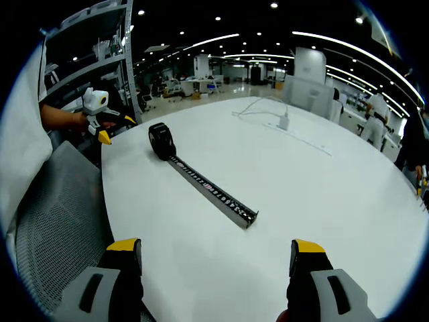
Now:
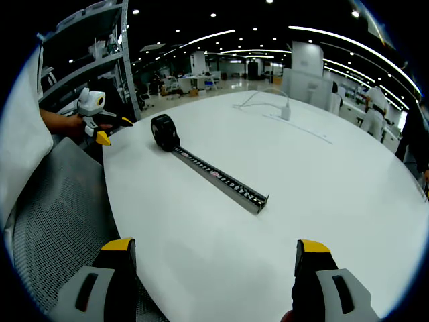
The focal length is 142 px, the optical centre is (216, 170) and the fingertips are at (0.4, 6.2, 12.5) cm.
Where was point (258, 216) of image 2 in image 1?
[247, 230]
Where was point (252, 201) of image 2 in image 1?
[241, 216]
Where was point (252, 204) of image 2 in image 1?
[241, 219]
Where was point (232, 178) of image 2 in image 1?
[224, 192]
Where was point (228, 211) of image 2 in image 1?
[218, 225]
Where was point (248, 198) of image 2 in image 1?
[238, 213]
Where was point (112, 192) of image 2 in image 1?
[108, 195]
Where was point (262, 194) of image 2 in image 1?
[252, 210]
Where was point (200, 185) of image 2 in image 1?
[192, 196]
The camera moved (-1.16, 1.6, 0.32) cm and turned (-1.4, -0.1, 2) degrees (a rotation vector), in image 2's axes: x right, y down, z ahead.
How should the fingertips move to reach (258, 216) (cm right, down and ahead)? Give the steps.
Same point in image 1: (247, 230)
Lens distortion: small
Without the rotation = (247, 230) rotated by (1.4, 0.1, -2) degrees = (249, 225)
Parallax in x = 249 - 258 = -9 px, too small to triangulate
Estimated depth ~ 19.0 cm
Right of the camera ~ 6.0 cm
Down from the camera ~ 6.5 cm
Offset = (right, down, depth) - fingertips = (6.0, 6.5, 19.0) - (0.4, 6.2, 12.5) = (5.6, 0.3, 6.5) cm
Between the fingers? no
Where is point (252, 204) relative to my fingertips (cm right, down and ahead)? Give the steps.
Same point in image 1: (241, 219)
Lens distortion: too large to triangulate
Estimated depth ~ 19.6 cm
Right of the camera ~ 5.2 cm
Down from the camera ~ 4.9 cm
Offset = (right, down, depth) - fingertips = (5.2, 4.9, 19.6) - (0.4, 6.2, 12.5) = (4.8, -1.3, 7.1) cm
Between the fingers? no
